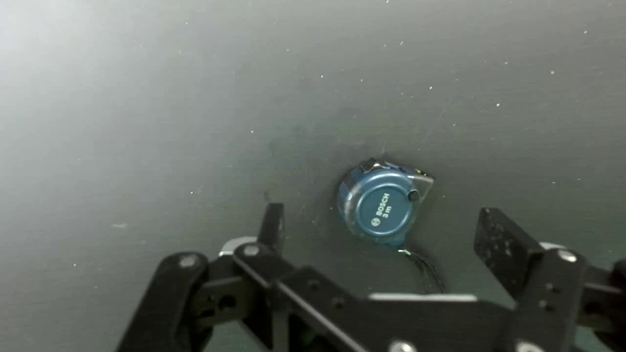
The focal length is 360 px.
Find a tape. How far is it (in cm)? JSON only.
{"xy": [384, 204], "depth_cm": 25.8}
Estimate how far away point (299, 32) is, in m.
0.25
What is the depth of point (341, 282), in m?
0.32
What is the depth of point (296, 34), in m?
0.25
